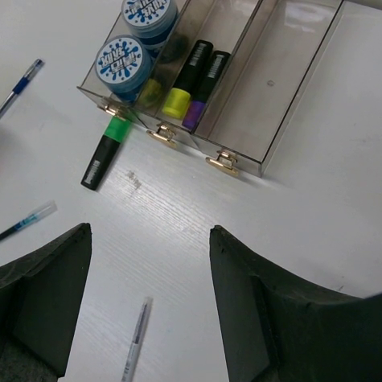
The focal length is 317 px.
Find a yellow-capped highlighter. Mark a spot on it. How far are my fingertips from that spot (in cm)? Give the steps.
Where the fingertips would meet: pixel (148, 231), depth ≈ 14.9 cm
Yellow-capped highlighter: pixel (178, 100), depth ≈ 39.2 cm
Ahead = object depth - fingertip depth = 39.2 - 14.9 = 24.3 cm
Right of the fingertips ≈ 2.8 cm
Down from the fingertips ≈ -13.2 cm
Total distance = √(ahead² + right² + down²) = √(24.3² + 2.8² + (-13.2)²) = 27.8 cm
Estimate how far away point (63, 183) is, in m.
0.44
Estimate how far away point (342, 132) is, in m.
0.35
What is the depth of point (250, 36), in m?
0.36
